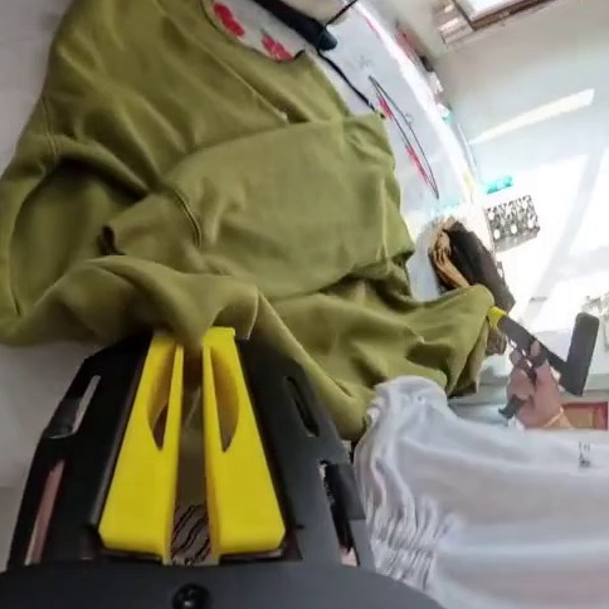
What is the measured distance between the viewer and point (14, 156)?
0.583ft

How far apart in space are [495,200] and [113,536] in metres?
2.375

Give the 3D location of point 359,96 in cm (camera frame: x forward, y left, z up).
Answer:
(78.1, -15.6, 49.0)

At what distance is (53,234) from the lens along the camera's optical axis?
0.648ft

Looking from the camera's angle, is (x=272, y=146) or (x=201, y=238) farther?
(x=272, y=146)

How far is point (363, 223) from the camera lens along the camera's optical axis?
1.625 feet

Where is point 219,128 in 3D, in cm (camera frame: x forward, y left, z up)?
(34.6, 8.1, 18.9)

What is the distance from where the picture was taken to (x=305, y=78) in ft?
1.776

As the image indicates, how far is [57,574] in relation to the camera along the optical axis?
0.036 metres

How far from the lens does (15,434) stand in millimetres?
157

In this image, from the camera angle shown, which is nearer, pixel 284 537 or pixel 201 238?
pixel 284 537

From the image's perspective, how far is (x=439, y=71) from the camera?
2.233 m

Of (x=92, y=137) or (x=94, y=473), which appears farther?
(x=92, y=137)

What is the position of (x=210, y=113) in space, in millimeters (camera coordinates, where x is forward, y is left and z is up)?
(340, 89, 206)

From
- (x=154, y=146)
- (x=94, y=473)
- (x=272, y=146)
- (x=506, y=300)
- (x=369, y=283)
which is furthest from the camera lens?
(x=506, y=300)

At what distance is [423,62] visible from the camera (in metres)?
2.115

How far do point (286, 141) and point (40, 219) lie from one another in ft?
1.011

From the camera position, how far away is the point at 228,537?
5.7 centimetres

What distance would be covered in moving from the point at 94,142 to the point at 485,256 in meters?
0.968

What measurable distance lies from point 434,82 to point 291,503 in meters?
2.628

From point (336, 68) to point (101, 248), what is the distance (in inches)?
28.84

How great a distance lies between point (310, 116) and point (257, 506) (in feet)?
1.740

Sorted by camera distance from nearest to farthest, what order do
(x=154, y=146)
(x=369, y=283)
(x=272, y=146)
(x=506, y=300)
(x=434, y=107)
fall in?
(x=154, y=146), (x=272, y=146), (x=369, y=283), (x=506, y=300), (x=434, y=107)
